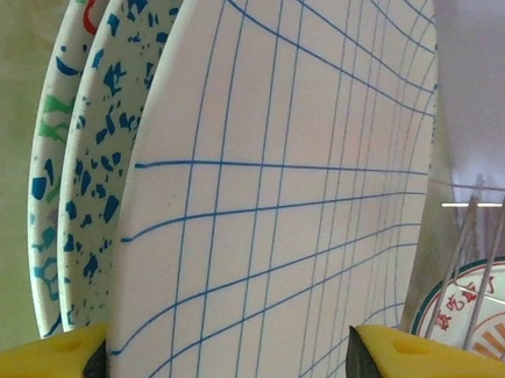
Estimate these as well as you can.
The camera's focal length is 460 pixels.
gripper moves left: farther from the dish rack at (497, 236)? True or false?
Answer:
True
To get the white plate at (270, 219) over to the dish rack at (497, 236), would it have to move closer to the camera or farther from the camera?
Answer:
farther
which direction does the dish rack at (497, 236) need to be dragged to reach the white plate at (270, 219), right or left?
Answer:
left
